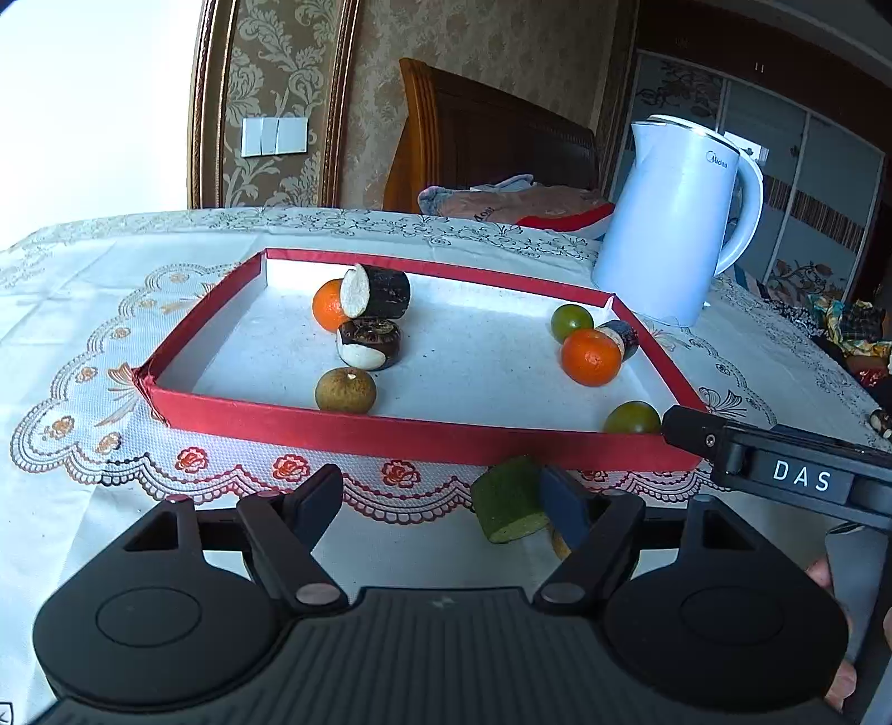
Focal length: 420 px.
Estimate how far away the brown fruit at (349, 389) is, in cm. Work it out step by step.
Physical span ≈ 3.0 cm
Endpoints: (316, 387), (376, 391)
Span in the image = √((376 - 316)² + (391 - 387)²) = 60 px
Depth = focal length × physical span / span in the image = 420 × 3.0 / 60 = 21.0 cm
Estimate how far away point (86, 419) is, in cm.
17.7
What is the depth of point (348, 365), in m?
0.25
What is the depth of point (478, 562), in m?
0.16
